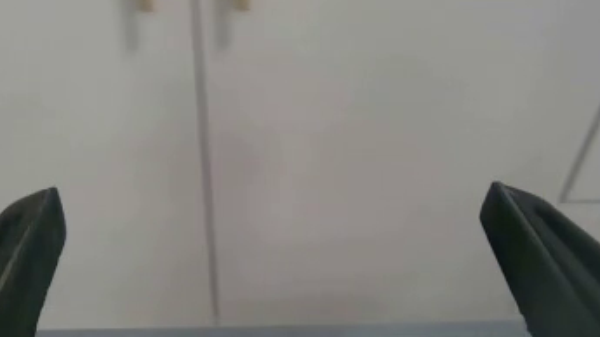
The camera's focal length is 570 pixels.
What's the range from the camera to the double cabinet doors seen at x=202, y=103?
1) 52.3 cm
2) 91.6 cm
3) 29.9 cm
1

What depth would a depth sensor at the camera report for point x=286, y=278?
1) 37.9 cm
2) 67.3 cm
3) 21.3 cm
4) 119.5 cm
2

Guess how far point x=460, y=94 is from the lens.
1) 93.1 cm
2) 55.4 cm
2

